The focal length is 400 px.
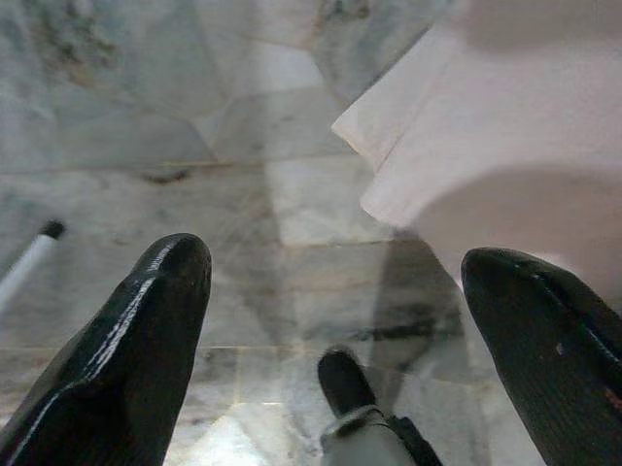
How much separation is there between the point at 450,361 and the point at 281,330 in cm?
27.5

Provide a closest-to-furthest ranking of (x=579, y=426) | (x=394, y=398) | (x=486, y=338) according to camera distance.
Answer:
1. (x=579, y=426)
2. (x=486, y=338)
3. (x=394, y=398)

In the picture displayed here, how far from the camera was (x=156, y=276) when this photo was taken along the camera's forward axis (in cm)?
7.3

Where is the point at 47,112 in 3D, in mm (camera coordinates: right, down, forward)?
(-481, -216, 701)

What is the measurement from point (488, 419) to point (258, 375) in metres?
0.37

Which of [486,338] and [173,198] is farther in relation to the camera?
[173,198]

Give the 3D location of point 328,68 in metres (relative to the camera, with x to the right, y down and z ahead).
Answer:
(0.025, -0.284, 0.677)

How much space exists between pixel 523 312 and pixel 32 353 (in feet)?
2.56

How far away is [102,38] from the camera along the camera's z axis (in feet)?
2.31

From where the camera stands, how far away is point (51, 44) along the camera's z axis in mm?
704

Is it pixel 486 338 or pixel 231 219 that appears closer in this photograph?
pixel 486 338

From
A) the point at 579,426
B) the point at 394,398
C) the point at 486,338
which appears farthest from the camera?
the point at 394,398

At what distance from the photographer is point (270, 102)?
680 mm

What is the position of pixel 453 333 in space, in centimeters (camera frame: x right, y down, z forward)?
(22.3, 16.3, 62.7)

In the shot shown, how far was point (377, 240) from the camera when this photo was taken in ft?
2.14

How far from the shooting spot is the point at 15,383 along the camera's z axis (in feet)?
2.10

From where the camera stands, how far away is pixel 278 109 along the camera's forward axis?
2.226ft

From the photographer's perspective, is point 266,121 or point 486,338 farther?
point 266,121

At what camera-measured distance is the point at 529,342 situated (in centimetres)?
7.5

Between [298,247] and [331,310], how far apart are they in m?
0.12

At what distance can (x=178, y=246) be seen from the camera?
0.09m

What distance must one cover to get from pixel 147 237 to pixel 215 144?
19.7cm
